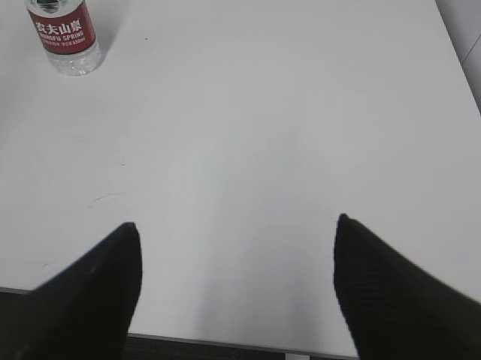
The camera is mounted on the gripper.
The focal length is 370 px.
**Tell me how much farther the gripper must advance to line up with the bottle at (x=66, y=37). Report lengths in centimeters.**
~33.7 cm

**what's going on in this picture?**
a mostly empty white tabletop is seen from above, with part of a labelled clear bottle in the top left corner and two dark gripper fingers at the bottom.

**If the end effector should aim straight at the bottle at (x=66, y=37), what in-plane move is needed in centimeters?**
left by 18.3 cm, up by 3.3 cm

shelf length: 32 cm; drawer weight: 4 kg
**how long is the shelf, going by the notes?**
32 cm

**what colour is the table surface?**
the table surface is white.

